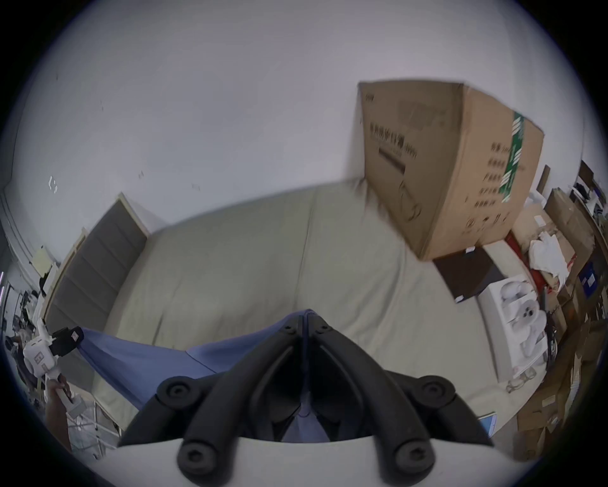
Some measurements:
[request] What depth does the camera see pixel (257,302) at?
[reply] It's about 49.7cm away.
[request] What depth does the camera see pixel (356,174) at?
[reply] It's about 90.2cm away.
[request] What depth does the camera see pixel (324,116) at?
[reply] It's about 68.6cm away.
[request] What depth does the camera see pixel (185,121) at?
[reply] It's about 60.9cm away.
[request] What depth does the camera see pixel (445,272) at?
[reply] It's about 44.1cm away.
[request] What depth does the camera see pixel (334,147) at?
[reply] It's about 79.4cm away.
